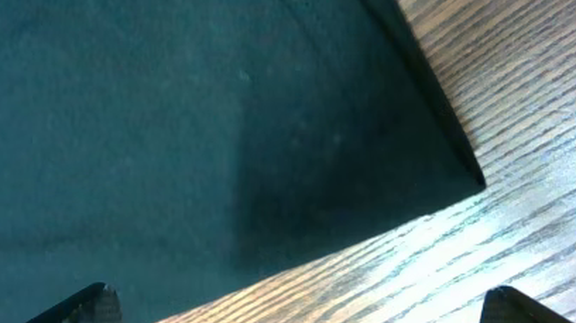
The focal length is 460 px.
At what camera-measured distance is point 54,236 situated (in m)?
0.19

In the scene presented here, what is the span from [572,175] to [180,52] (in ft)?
0.41

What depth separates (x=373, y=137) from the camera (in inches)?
5.63

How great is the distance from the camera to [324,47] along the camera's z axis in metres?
0.13

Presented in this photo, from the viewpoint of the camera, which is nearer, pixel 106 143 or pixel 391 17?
pixel 391 17

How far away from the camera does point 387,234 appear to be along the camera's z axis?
15.8 centimetres

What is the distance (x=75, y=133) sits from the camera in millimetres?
168

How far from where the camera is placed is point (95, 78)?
156mm

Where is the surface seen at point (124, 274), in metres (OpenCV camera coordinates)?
(-0.067, 0.047, 0.193)

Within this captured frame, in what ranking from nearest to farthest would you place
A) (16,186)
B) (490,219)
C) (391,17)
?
(391,17) < (490,219) < (16,186)

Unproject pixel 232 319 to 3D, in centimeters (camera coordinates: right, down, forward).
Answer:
(-2.3, 6.5, 19.2)

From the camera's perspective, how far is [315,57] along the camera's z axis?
0.14 metres

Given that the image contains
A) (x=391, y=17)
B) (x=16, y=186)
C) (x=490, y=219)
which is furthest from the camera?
(x=16, y=186)

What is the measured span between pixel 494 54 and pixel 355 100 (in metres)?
0.04

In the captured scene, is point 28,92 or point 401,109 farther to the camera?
point 28,92

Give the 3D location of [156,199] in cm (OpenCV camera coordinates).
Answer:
(-4.9, 1.4, 17.3)

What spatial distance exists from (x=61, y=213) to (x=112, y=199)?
0.085 ft

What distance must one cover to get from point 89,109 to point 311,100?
8.0cm

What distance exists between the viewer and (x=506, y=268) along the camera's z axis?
154 mm

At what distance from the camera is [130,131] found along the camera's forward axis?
162 millimetres

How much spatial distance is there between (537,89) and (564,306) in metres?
0.08

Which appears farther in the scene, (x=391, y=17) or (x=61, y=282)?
(x=61, y=282)

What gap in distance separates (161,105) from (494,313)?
0.382 ft
